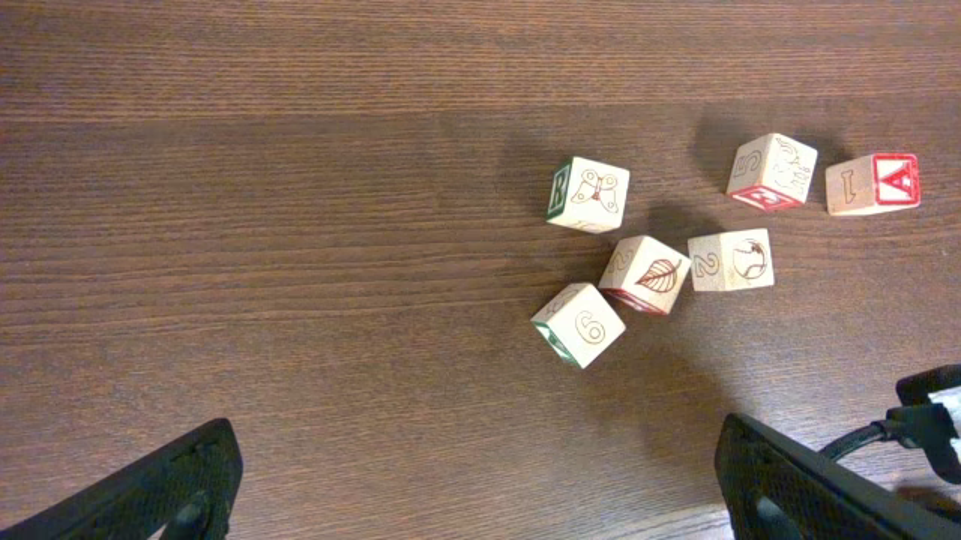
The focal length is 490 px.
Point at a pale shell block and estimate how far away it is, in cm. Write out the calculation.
Position in the image: (641, 279)
Edges: (611, 257), (679, 290)
Span in pixels = sqrt((679 - 611)^2 + (290 - 257)^2) = 76 px
True span: about 3.8 cm
Depth = focal length * true span / span in pixels = 490 * 3.8 / 76 = 24.5 cm
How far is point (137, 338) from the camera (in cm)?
23.1
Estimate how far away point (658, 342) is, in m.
0.277
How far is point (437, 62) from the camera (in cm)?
26.3
